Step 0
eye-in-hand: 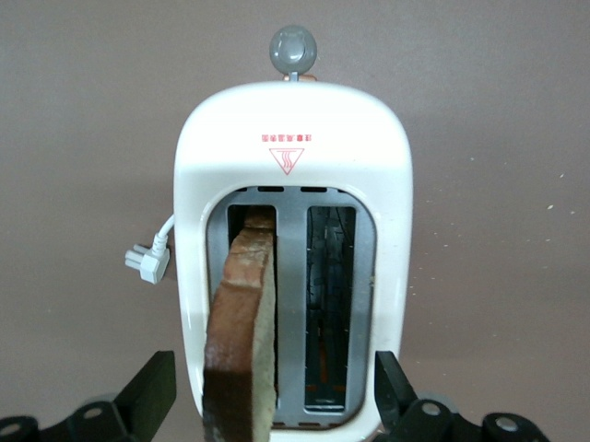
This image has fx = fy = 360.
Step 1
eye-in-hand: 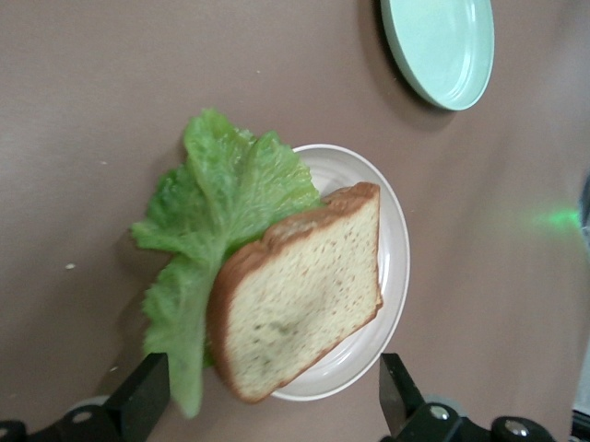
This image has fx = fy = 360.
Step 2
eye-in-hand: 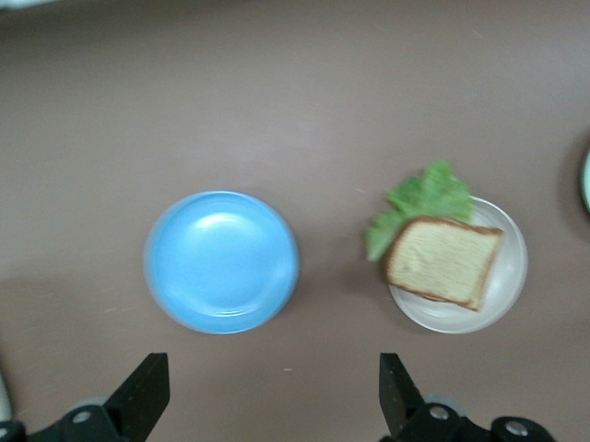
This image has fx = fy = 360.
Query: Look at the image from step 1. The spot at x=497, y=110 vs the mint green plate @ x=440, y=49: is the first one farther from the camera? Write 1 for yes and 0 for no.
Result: 1
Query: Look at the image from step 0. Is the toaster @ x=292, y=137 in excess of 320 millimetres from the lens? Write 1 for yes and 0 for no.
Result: 0
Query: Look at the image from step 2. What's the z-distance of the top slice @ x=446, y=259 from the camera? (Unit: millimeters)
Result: approximately 478 millimetres
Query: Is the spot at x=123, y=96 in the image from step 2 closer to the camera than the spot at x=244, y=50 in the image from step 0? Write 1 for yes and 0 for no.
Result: 0
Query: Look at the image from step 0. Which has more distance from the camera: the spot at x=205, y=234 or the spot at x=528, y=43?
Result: the spot at x=528, y=43
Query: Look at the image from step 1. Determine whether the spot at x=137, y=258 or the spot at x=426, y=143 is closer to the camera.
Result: the spot at x=137, y=258
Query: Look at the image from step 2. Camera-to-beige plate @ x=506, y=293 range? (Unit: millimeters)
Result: approximately 518 millimetres
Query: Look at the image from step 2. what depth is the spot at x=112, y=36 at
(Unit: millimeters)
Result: approximately 467 millimetres
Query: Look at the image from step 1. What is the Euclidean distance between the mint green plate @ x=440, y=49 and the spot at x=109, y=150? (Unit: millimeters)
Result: approximately 366 millimetres
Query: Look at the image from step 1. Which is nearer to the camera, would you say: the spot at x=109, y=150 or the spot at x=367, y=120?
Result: the spot at x=109, y=150
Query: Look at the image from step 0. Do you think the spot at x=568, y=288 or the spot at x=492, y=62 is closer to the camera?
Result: the spot at x=492, y=62
